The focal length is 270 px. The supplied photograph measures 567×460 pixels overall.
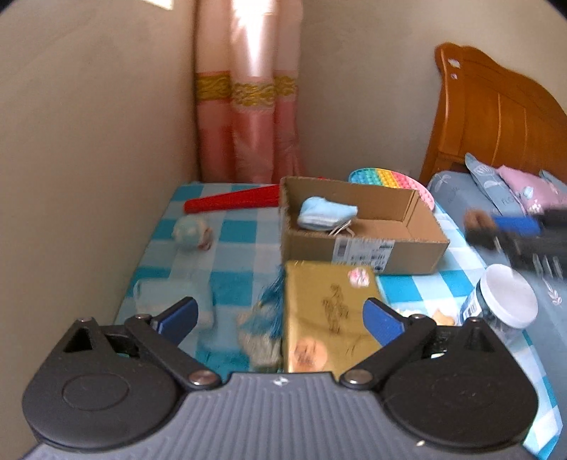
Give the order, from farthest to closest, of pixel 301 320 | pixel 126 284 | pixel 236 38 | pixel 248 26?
pixel 236 38 → pixel 248 26 → pixel 126 284 → pixel 301 320

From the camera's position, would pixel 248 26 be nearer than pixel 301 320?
No

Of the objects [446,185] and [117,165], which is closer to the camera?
[117,165]

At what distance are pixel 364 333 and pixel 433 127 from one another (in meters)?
1.14

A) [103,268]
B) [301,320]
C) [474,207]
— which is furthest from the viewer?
[474,207]

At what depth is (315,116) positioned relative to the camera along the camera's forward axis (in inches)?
41.44

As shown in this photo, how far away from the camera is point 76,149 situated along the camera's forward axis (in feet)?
0.60

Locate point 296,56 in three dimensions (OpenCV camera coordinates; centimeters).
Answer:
(3.8, -42.3, 50.7)

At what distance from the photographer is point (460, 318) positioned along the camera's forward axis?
27.9 centimetres

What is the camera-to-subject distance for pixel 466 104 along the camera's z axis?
0.83 meters

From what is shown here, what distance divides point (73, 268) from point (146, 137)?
227 mm

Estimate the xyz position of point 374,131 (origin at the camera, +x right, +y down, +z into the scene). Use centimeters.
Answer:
(43.7, -49.5, 109.3)

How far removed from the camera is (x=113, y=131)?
24.3 cm

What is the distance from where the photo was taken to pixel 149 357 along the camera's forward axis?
0.234 ft

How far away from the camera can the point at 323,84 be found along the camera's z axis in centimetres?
96.2

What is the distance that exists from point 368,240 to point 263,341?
6.47 inches

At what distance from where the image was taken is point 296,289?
0.24 meters

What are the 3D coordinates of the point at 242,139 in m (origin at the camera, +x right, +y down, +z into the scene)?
(-0.078, -0.209, 0.531)

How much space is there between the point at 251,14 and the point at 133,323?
0.52 metres

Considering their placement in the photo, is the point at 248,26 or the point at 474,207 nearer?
the point at 248,26

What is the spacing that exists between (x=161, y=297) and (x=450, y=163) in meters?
1.21

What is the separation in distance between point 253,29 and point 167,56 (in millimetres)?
163

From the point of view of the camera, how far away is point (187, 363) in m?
0.07
